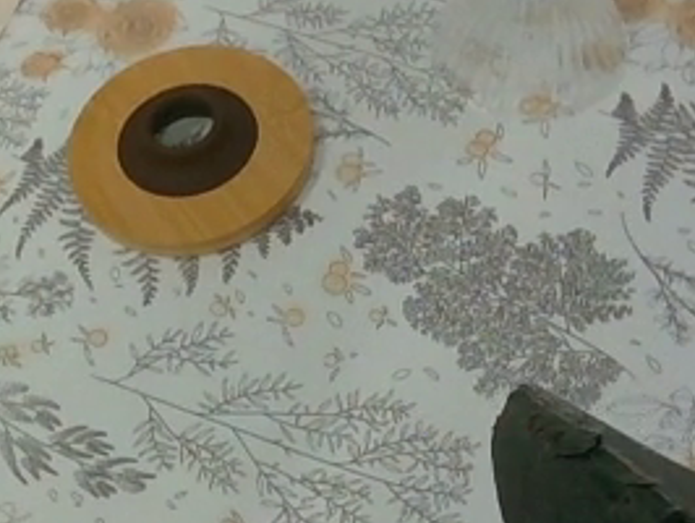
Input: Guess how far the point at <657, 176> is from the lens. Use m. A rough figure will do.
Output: Maybe 0.48m.
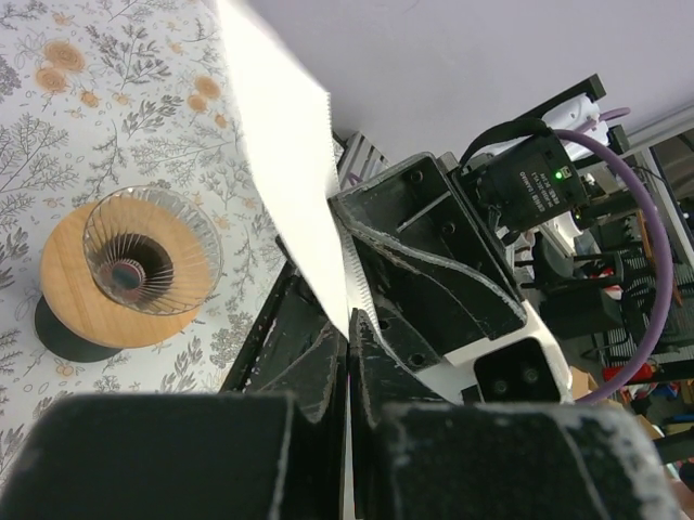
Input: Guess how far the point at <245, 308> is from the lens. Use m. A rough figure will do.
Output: Maybe 0.55m.
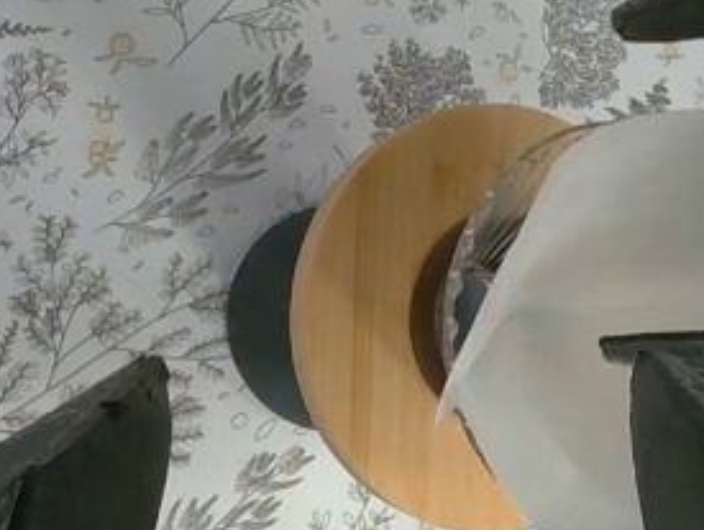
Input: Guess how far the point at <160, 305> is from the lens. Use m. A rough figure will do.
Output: Maybe 0.39m.
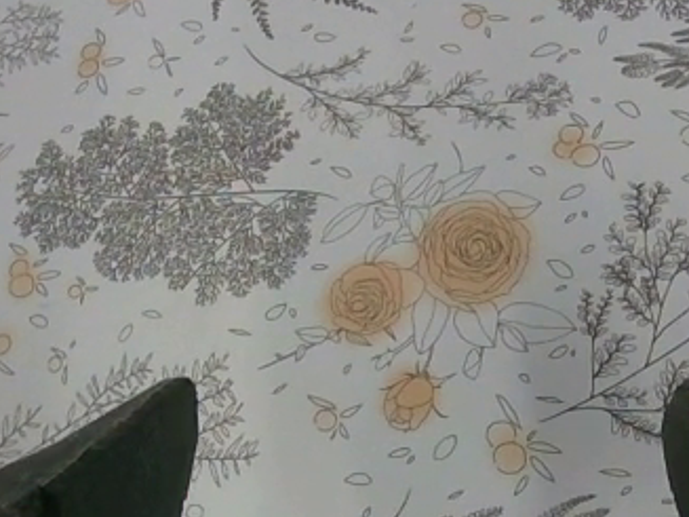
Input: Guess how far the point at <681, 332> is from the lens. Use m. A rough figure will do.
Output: Maybe 0.25m.
